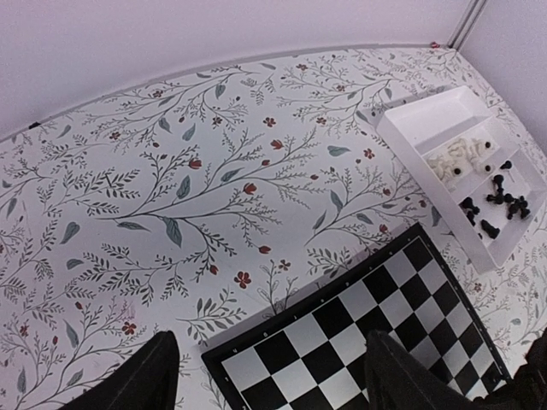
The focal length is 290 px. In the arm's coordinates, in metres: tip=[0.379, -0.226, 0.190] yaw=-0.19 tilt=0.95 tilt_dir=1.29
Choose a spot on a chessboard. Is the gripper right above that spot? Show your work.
Chessboard: at (301, 360)
Where the gripper would land: (250, 346)
Gap right in the picture ~ 0.047 m
Gap up in the picture ~ -0.014 m
Picture right, in the arm's axes = (cos(yaw), sin(yaw)) = (cos(-0.19), sin(-0.19)) = (0.982, -0.189)
Picture up, in the arm's axes = (-sin(yaw), cos(yaw)) = (0.189, 0.982)
Move = gap right * picture right + gap up * picture up = 0.047 * (0.982, -0.189) + (-0.014) * (0.189, 0.982) = (0.044, -0.023) m
Goal = tip + move = (0.379, -0.226) + (0.044, -0.023) = (0.423, -0.249) m
Length of the move = sqrt(0.044**2 + (-0.023)**2) = 0.050 m
Lined up (within 0.02 m)? 0.050 >= 0.02, so no
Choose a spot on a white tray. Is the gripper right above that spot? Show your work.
White tray: at (419, 127)
Where the gripper would land: (250, 346)
Gap right in the picture ~ 0.258 m
Gap up in the picture ~ 0.300 m
Picture right, in the arm's axes = (cos(yaw), sin(yaw)) = (cos(-0.19), sin(-0.19)) = (0.982, -0.189)
Picture up, in the arm's axes = (-sin(yaw), cos(yaw)) = (0.189, 0.982)
Move = gap right * picture right + gap up * picture up = 0.258 * (0.982, -0.189) + 0.300 * (0.189, 0.982) = (0.310, 0.246) m
Goal = tip + move = (0.379, -0.226) + (0.310, 0.246) = (0.689, 0.020) m
Length of the move = sqrt(0.310**2 + 0.246**2) = 0.396 m
Lined up (within 0.02 m)? 0.396 >= 0.02, so no
